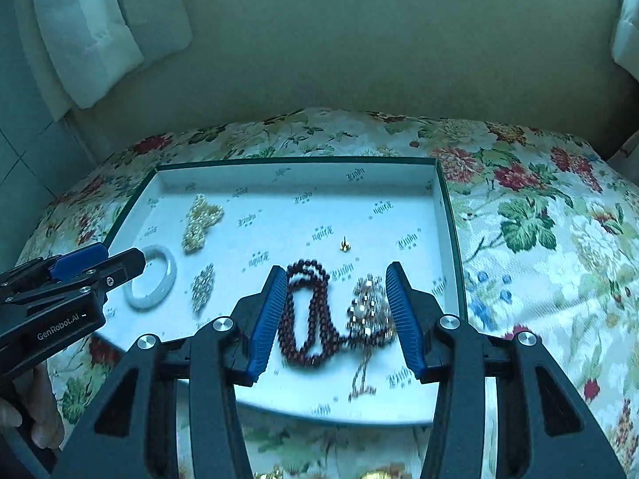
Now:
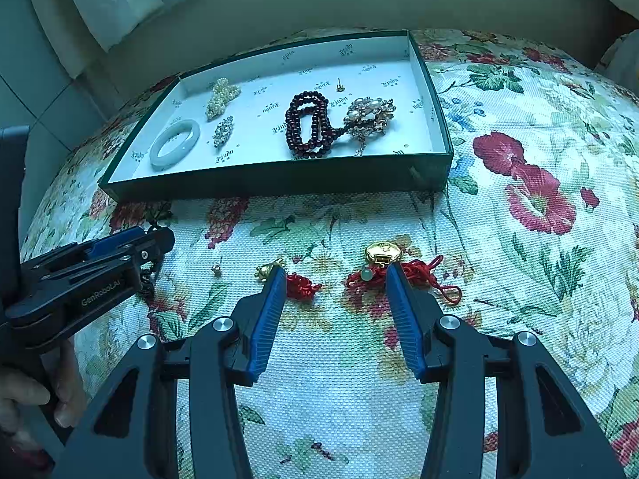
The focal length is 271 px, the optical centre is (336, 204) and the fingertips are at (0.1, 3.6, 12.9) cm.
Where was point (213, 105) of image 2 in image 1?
[190, 238]
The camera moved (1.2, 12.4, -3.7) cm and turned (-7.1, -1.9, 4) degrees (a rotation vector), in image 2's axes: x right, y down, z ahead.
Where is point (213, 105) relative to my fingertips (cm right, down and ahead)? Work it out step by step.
In image 1: (190, 238)
Lens distortion: too large to triangulate
Depth by eye ~ 27.0 cm
Right of the camera ~ -14.0 cm
Down from the camera ~ -11.3 cm
Offset = (right, down, depth) - fingertips = (-14.0, -11.3, 27.0) - (0.1, 3.6, 12.9) = (-14.1, -14.9, 14.1) cm
Between the fingers? no
